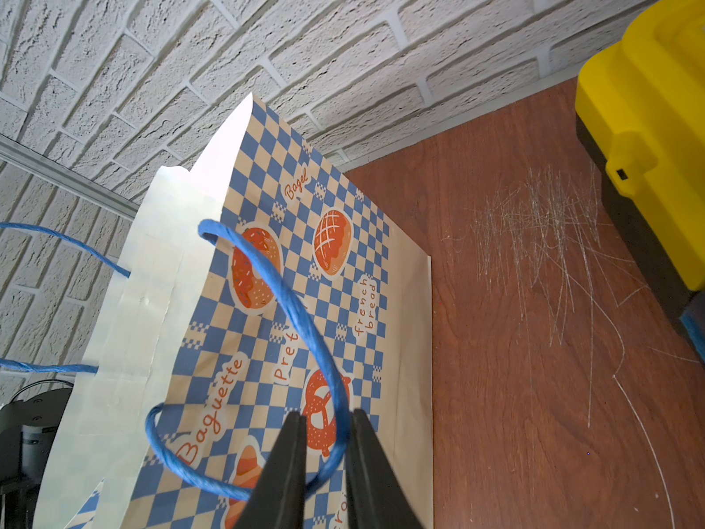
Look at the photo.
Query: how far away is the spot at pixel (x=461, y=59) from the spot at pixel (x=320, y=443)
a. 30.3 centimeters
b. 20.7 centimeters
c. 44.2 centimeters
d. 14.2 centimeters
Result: c. 44.2 centimeters
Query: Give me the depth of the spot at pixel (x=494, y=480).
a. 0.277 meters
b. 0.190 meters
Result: a. 0.277 meters
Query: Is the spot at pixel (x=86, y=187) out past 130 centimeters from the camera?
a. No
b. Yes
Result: a. No
